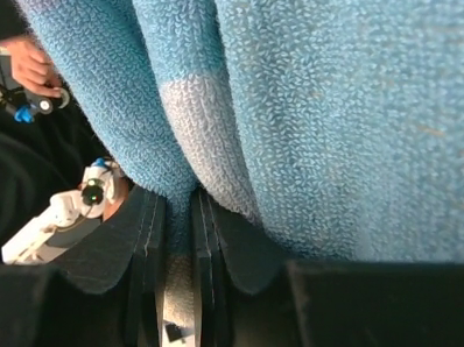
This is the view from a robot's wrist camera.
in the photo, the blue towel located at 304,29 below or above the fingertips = above
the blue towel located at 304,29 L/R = right
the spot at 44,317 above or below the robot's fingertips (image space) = below
